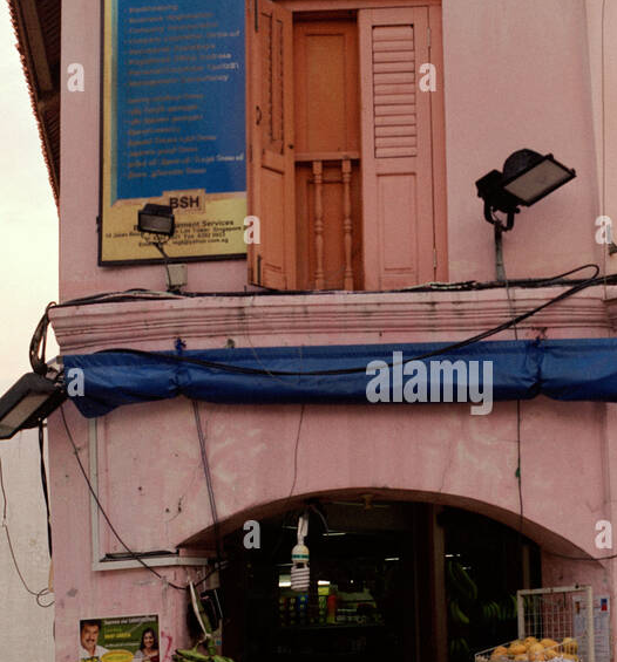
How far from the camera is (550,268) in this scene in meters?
12.0

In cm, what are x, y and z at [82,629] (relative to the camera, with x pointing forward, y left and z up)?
(1186, 163, -217)

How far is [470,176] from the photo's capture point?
40.4 ft

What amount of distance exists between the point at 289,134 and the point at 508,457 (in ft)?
9.89

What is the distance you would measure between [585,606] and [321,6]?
5.05m

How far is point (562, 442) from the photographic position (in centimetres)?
1173

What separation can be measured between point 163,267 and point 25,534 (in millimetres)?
31605

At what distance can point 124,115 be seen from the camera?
41.1ft

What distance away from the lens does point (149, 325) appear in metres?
12.0

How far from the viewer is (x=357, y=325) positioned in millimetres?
11808

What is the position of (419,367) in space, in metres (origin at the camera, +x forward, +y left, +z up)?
(11.70, -0.79, -0.26)

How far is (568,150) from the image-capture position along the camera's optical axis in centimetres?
1230

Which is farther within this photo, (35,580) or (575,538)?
(35,580)

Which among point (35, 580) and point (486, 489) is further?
point (35, 580)

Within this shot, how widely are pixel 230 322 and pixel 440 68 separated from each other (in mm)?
2635

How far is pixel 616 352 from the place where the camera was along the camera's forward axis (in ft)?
38.0

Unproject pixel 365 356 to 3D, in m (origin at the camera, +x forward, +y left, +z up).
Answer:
(11.66, -0.41, -0.18)

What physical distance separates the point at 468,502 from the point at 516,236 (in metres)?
2.01

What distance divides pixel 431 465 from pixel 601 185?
248 cm

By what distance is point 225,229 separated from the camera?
12129 millimetres

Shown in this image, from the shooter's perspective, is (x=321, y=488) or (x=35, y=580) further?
(x=35, y=580)
